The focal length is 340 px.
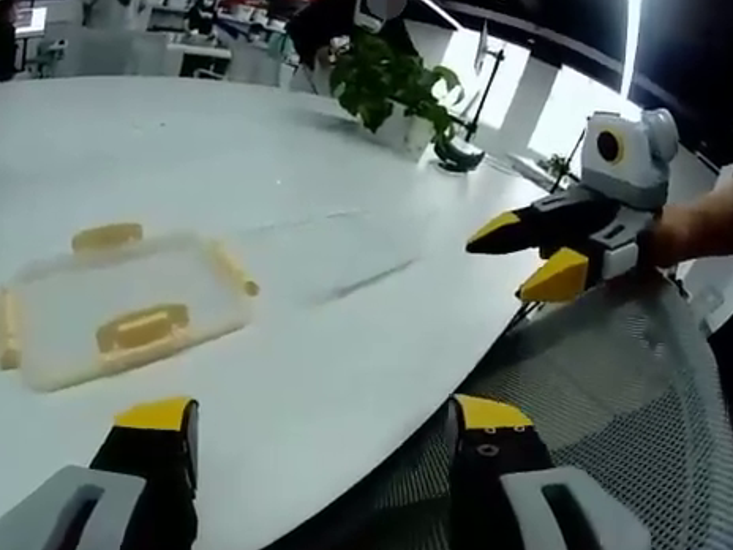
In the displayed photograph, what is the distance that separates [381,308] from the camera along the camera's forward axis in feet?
0.996

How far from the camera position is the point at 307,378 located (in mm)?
213

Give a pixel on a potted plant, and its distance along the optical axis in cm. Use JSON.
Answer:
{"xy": [387, 76], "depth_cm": 73.6}

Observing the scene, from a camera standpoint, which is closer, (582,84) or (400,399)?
(400,399)

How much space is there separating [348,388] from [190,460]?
15.0 cm

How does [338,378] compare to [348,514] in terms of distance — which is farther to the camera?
[338,378]

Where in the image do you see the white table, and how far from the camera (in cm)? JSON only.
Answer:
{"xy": [127, 147], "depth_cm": 36.1}

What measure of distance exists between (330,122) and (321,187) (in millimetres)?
519

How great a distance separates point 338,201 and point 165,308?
323mm

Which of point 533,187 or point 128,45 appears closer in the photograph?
point 128,45

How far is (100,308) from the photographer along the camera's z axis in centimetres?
17.6

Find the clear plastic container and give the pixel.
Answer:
(119,310)

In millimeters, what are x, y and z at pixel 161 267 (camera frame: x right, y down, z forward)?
(-162, -3, 232)

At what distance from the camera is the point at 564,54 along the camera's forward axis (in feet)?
13.851

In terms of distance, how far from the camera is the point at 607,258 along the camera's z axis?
17.9cm

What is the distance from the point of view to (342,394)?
21.3cm

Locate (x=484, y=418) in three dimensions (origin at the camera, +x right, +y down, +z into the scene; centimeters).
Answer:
(3.8, 4.6, 9.7)

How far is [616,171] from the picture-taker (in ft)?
0.651

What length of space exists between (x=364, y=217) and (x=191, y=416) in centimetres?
37.9

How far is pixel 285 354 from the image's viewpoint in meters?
0.221
